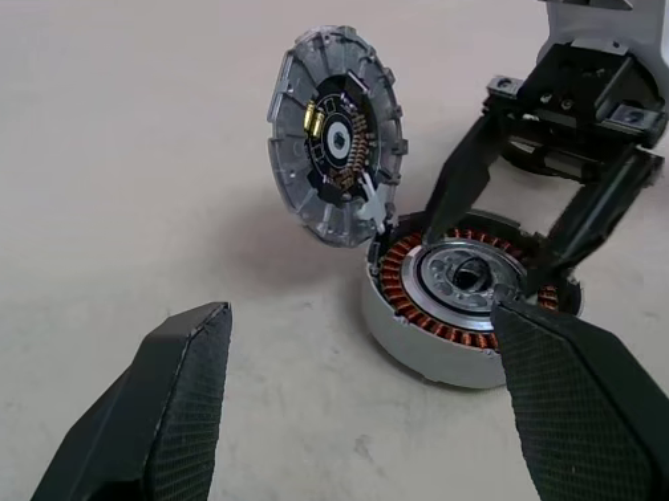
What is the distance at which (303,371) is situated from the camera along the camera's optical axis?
202mm

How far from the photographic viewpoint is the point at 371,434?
18.5 cm

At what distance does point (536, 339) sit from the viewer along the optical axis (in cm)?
8.6

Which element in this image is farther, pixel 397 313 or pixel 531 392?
pixel 397 313

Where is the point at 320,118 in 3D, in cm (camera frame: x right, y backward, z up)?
(-0.5, -19.7, 4.9)

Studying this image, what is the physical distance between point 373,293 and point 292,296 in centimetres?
4.2

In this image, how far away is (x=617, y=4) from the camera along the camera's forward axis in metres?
0.197

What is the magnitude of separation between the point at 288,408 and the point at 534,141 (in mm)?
157

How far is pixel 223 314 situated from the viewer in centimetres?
9.5

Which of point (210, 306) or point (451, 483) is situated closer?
point (210, 306)

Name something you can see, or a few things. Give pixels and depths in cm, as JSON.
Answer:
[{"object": "motor housing", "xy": [462, 301], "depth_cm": 20.3}, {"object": "lid", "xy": [335, 137], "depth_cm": 20.4}]

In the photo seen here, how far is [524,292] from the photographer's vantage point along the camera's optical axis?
20.4cm

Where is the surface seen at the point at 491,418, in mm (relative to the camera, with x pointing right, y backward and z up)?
(59, -196, -63)

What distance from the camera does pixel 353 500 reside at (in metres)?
0.165

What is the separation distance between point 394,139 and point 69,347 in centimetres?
15.6

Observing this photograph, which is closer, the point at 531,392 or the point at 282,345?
the point at 531,392

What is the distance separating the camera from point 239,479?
16.6 cm

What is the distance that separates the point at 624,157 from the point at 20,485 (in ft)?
0.782
